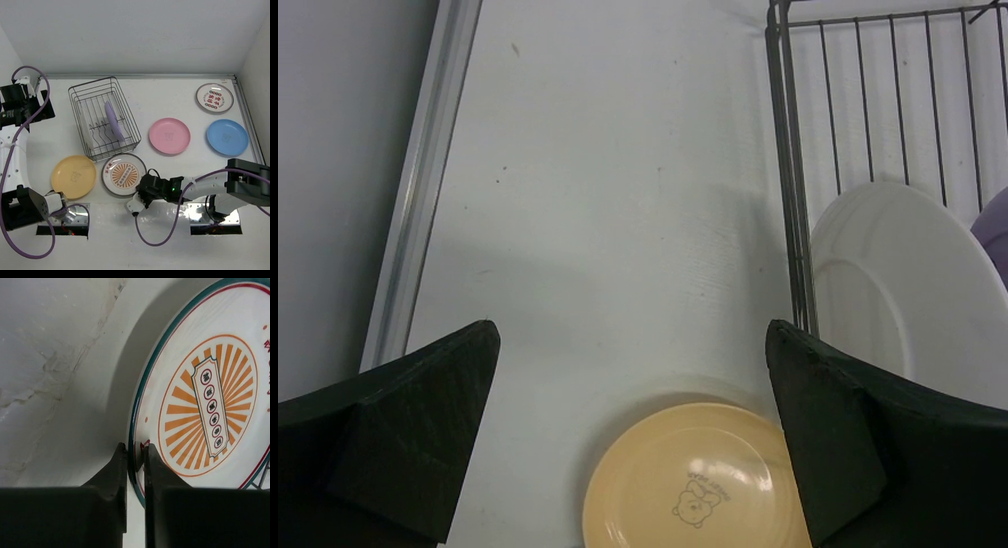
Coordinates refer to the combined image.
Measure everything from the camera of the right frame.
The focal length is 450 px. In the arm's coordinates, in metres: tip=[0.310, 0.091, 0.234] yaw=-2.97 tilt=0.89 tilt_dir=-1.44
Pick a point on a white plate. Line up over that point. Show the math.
White plate: at (893, 287)
Going straight down, the gripper lands at: (627, 300)
Error right in the picture ~ 0.148 m
Error up in the picture ~ 0.013 m
Picture right, in the arm's axes = (cos(yaw), sin(yaw)) = (cos(-2.97), sin(-2.97)) = (-0.985, -0.171)
Picture up, in the arm's axes = (-sin(yaw), cos(yaw)) = (0.171, -0.985)
Move = error right * picture right + error up * picture up = 0.148 * (-0.985, -0.171) + 0.013 * (0.171, -0.985) = (-0.144, -0.038) m
New position = tip + move = (0.310, 0.091) + (-0.144, -0.038) = (0.166, 0.053) m
Distance to move = sqrt((-0.144)**2 + (-0.038)**2) = 0.149 m
Lined up before the move (within 0.02 m)? 0.149 >= 0.02, so no
